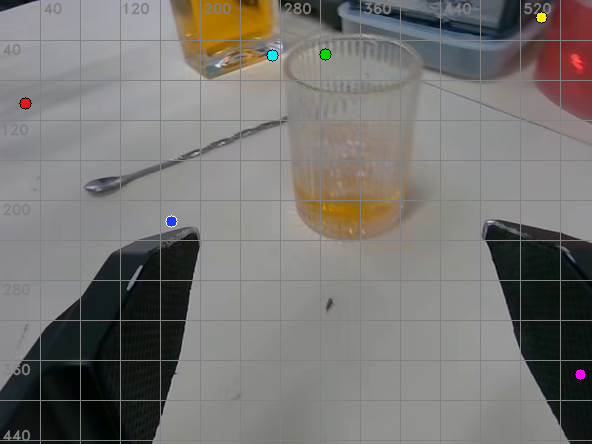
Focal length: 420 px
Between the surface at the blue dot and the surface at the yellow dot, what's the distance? 0.366 metres
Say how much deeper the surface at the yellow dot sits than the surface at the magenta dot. 0.298 metres
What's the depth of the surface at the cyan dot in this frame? 0.428 metres
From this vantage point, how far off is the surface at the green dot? 0.227 metres
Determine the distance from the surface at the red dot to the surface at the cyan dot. 0.235 metres
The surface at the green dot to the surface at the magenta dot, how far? 0.199 metres
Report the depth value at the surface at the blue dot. 0.260 metres
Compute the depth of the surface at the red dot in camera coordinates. 0.376 metres
